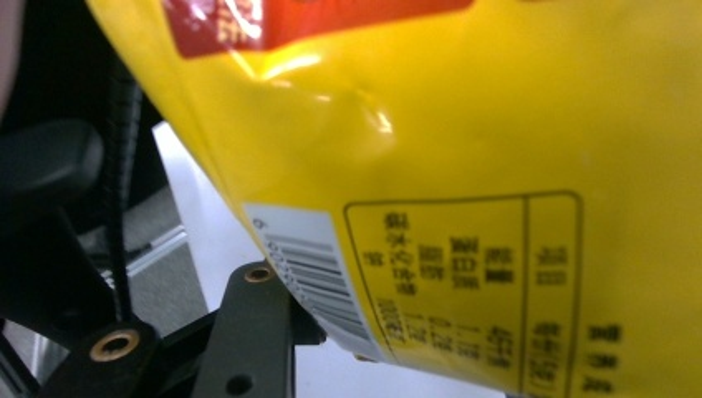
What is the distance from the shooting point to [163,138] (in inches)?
14.31

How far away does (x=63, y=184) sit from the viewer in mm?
224

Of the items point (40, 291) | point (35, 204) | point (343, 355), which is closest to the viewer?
point (343, 355)

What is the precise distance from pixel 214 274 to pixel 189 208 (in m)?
0.075

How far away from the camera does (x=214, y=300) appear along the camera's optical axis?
224mm

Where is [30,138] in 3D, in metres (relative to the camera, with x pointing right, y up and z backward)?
(-0.228, 0.043, -0.255)

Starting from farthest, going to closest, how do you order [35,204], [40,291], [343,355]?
[40,291], [35,204], [343,355]

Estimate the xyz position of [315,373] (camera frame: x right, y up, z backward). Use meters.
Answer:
(-0.017, -0.087, -0.179)

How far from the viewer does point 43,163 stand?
23.1 cm

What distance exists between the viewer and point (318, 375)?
0.584 ft

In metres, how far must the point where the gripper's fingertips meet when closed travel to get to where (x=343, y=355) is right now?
0.100

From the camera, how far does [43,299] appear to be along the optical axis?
0.283 m

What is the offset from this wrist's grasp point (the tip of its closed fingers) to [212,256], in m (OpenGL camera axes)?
(-0.104, -0.033, -0.136)

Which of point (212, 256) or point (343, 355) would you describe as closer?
point (343, 355)

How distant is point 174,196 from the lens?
0.990 feet

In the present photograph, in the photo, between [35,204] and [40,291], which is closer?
[35,204]

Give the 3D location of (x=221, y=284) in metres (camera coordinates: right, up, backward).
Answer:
(-0.083, -0.055, -0.231)

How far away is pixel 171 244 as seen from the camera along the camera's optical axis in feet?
4.226

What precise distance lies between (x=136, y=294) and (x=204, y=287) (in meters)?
1.160

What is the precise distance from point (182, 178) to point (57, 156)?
0.303 feet

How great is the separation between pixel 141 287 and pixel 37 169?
3.721 ft

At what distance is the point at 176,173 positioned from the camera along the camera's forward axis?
32.1 centimetres

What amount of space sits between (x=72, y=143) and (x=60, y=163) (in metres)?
0.022
